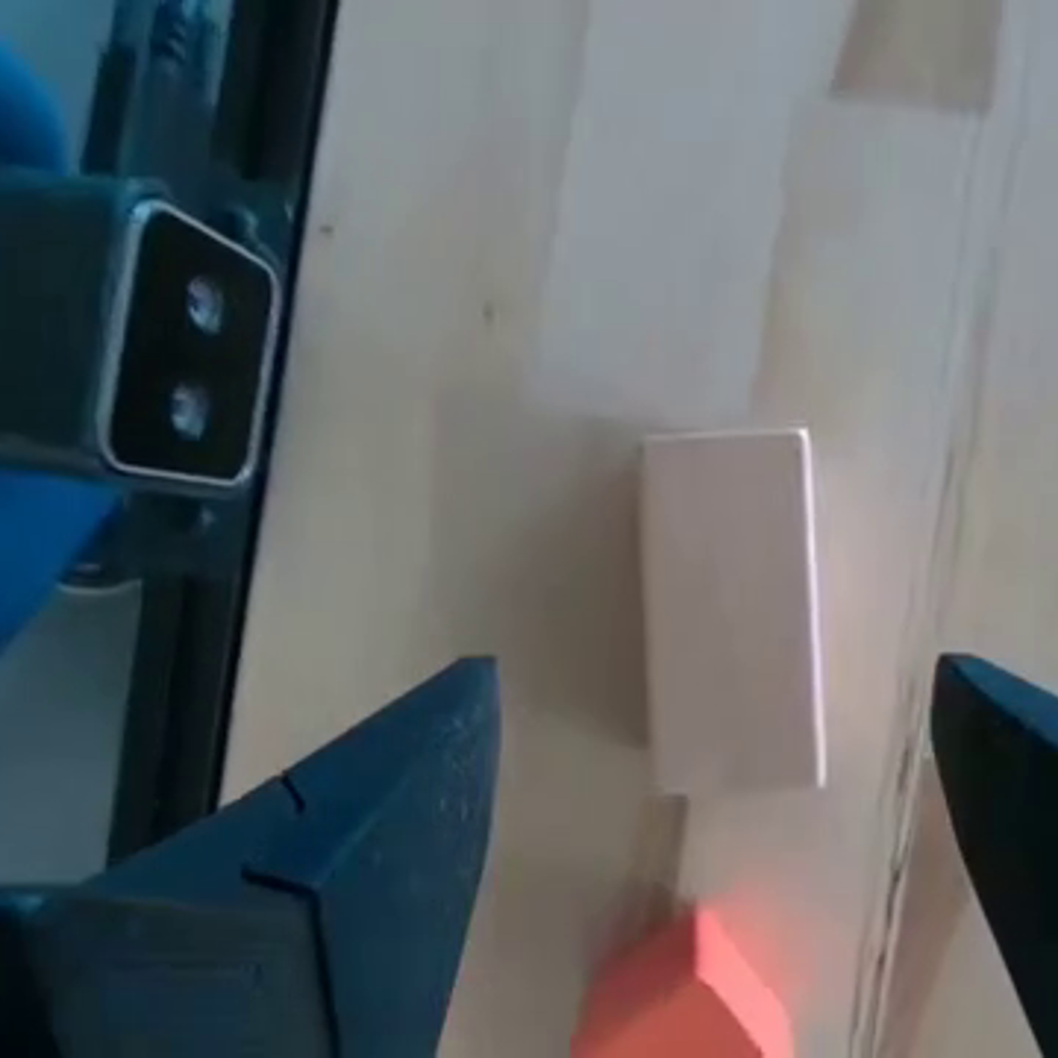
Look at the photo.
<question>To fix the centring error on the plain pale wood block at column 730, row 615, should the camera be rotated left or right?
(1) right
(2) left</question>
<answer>1</answer>
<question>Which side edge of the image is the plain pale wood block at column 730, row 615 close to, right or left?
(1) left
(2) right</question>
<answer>2</answer>
